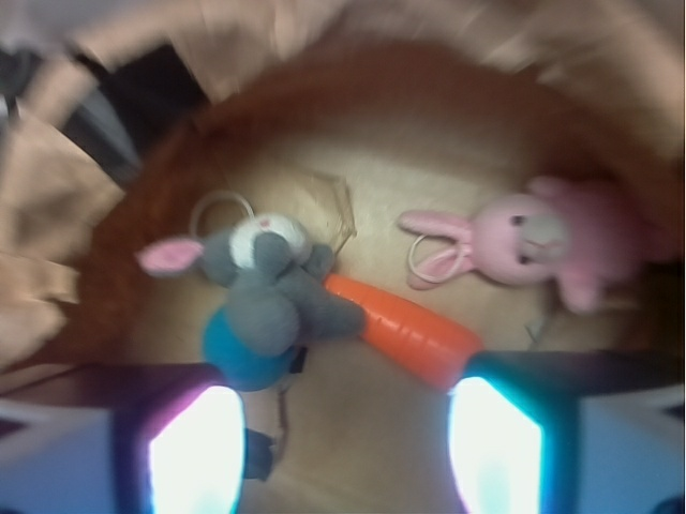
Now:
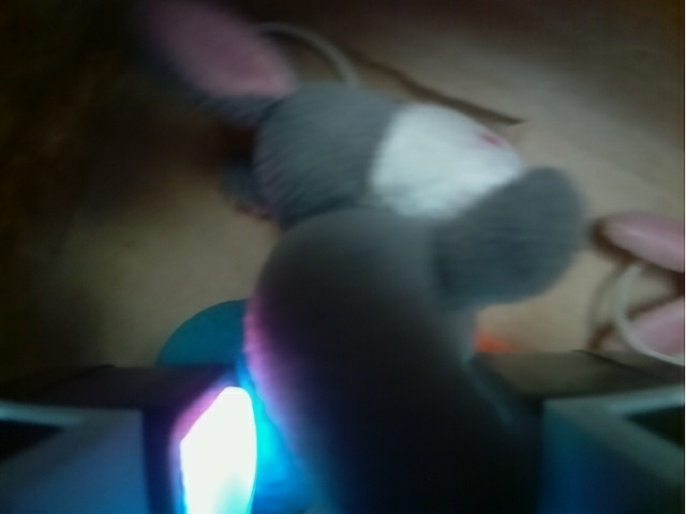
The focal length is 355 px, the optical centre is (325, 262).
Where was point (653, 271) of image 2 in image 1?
[430, 237]
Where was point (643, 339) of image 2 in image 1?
[420, 271]
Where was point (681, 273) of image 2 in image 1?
[447, 237]
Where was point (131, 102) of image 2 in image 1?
[186, 195]
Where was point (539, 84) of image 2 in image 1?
[361, 157]
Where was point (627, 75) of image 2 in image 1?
[402, 144]
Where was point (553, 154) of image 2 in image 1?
[373, 189]
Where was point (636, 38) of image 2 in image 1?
[399, 126]
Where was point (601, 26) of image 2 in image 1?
[382, 125]
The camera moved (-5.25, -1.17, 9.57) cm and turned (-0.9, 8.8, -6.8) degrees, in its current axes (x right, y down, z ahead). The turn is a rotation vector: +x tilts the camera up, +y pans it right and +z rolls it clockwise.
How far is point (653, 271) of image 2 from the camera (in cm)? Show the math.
In image 1: (430, 237)
Lens distortion: too large to triangulate
Depth ≈ 7.7 cm
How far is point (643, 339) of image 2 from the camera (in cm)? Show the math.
In image 1: (420, 271)
Lens distortion: too large to triangulate
Depth ≈ 7.3 cm
